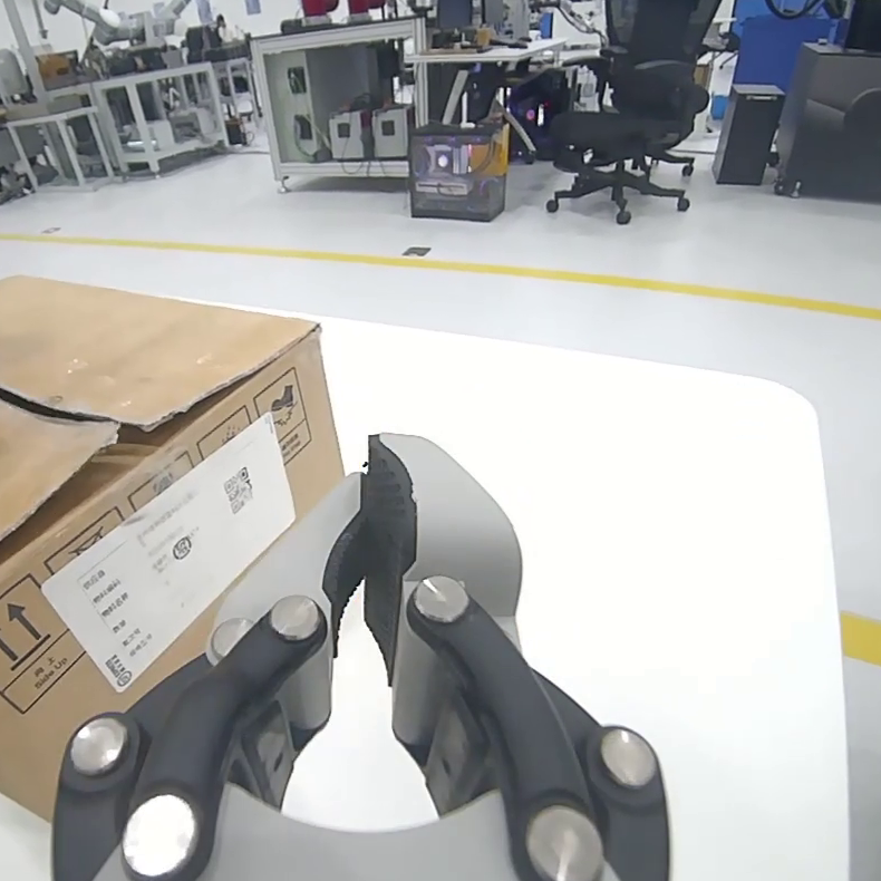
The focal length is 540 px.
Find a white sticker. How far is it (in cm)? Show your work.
Position in the image: (149, 577)
Opposite edges: (77, 640), (287, 480)
Apparent size = √((287 - 77)² + (640 - 480)²) = 264 px
Actual size ≈ 11.9 cm
Depth = focal length × actual size / apparent size = 540 × 11.9 / 264 = 24.3 cm
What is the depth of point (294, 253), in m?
2.72
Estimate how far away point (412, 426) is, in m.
0.49
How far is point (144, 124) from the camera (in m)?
4.47
